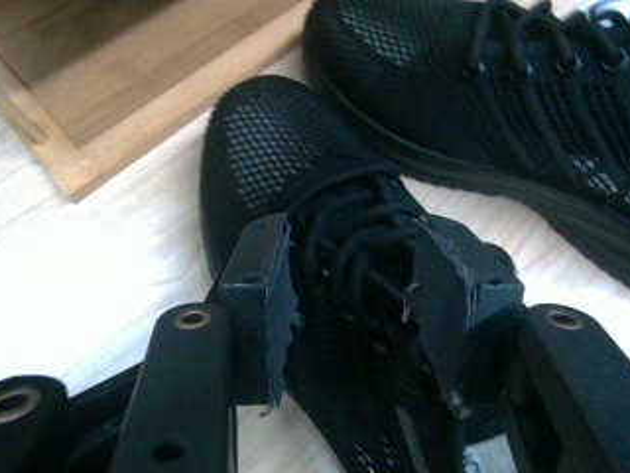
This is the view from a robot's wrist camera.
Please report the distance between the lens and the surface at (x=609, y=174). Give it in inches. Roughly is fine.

7 inches

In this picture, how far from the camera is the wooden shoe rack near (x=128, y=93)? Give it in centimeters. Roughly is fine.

25 centimeters

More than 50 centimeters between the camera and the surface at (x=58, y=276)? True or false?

false

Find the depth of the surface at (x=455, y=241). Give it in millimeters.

92 millimeters

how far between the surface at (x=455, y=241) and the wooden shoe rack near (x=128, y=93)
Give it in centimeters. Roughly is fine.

23 centimeters

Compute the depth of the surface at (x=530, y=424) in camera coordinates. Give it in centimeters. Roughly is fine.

7 centimeters

